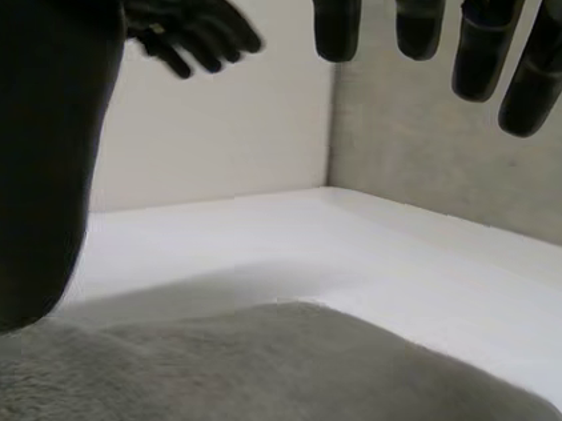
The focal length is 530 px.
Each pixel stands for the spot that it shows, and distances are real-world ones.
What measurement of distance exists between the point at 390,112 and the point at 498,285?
443mm

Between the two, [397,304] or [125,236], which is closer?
[397,304]

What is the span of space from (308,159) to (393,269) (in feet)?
1.482

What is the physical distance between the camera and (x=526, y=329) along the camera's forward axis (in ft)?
1.378

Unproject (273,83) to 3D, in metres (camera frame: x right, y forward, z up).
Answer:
(-0.011, 0.875, 0.206)

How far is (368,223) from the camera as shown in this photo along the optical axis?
29.14 inches

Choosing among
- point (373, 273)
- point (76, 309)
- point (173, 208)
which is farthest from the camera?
point (173, 208)

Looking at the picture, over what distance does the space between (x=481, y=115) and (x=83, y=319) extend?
60.5 centimetres

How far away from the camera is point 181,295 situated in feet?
1.496

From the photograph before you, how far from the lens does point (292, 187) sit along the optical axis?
95.3 centimetres

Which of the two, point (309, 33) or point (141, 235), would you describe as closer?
point (141, 235)

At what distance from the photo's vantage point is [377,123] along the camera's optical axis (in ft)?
2.993

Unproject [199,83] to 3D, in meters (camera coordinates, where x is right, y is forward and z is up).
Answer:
(-0.118, 0.784, 0.183)

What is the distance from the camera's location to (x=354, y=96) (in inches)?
37.31

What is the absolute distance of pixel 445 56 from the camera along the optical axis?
2.602 feet

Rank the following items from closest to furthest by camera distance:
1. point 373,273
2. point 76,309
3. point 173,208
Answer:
point 76,309 → point 373,273 → point 173,208

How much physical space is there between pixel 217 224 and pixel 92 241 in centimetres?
16.0

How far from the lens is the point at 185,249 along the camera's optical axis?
1.892 ft

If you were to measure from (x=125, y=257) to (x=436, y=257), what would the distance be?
0.342 metres

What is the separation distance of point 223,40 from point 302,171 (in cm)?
60.8

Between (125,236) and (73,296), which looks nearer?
(73,296)

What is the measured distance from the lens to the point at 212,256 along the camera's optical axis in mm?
560

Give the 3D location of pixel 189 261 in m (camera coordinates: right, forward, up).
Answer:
(-0.092, 0.537, -0.052)
